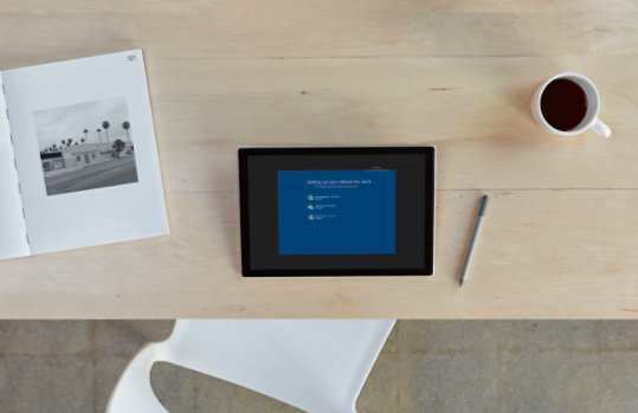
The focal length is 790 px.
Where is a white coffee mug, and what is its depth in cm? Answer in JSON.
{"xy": [588, 116], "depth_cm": 114.4}
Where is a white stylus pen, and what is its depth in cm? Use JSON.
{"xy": [474, 240], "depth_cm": 121.5}
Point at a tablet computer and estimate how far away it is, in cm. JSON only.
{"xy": [336, 211], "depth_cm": 118.4}
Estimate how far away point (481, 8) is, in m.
1.19
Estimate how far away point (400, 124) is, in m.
1.21
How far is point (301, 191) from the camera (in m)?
1.18
